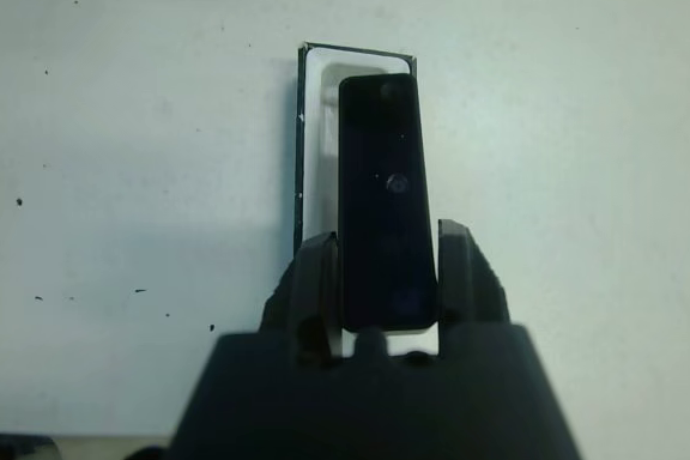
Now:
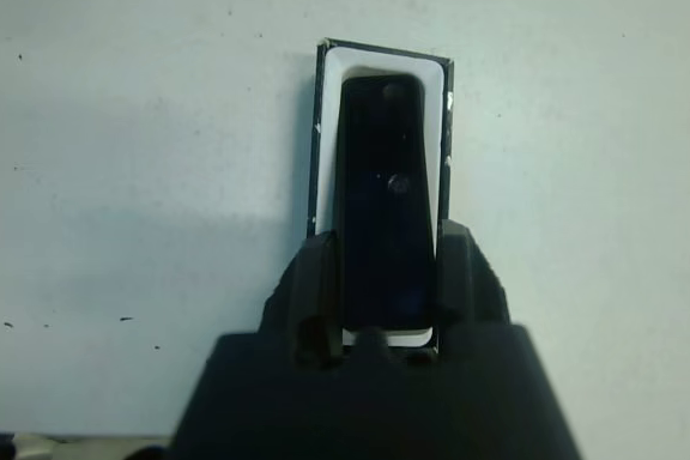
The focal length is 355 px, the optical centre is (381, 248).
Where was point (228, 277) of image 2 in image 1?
[227, 256]
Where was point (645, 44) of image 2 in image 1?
[604, 32]
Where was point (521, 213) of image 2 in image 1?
[494, 191]
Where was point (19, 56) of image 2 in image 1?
[41, 73]
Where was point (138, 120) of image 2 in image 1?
[145, 122]
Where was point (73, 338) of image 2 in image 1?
[93, 314]
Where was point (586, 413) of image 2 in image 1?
[568, 376]
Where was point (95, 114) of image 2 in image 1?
[108, 119]
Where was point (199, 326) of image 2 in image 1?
[203, 300]
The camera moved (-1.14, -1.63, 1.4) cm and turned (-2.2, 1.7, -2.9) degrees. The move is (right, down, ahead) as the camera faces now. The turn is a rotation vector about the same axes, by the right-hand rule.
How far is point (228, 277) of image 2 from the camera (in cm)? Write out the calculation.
Match in image 1: (227, 256)
Lens distortion: small
Corrected for the turn = (227, 256) rotated by (2.2, -1.7, 2.9) degrees = (214, 234)
Disparity in y = 234 - 277 = -43 px
Pixels from centre = 234 - 248 = -14 px
Depth = (focal length * move down - pixels from centre * move ahead) / disparity = (355 * (-1.63) - (-14) * 1.4) / (-43) = (-578.65 - (-19.6)) / (-43) = -559.05 / (-43) = 13.0 cm
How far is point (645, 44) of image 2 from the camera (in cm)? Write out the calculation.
Match in image 1: (604, 32)
Lens distortion: small
Corrected for the turn = (604, 32) rotated by (2.2, -1.7, 2.9) degrees = (606, 29)
Disparity in x = 606 - 645 = -39 px
Pixels from centre = 606 - 381 = 225 px
Depth = (focal length * move right - pixels from centre * move ahead) / disparity = (355 * (-1.14) - 225 * 1.4) / (-39) = (-404.7 - 315) / (-39) = -719.7 / (-39) = 18.5 cm
